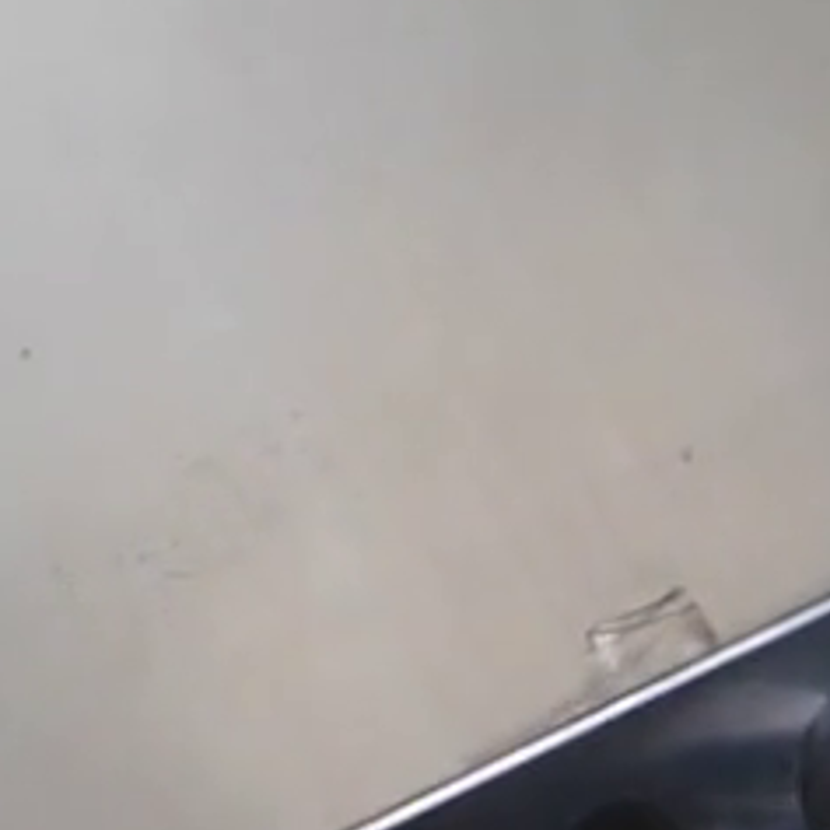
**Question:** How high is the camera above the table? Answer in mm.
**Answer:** The camera is at 242 millimeters.

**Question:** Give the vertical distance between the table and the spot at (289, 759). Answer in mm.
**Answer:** It's 0 millimeters up.

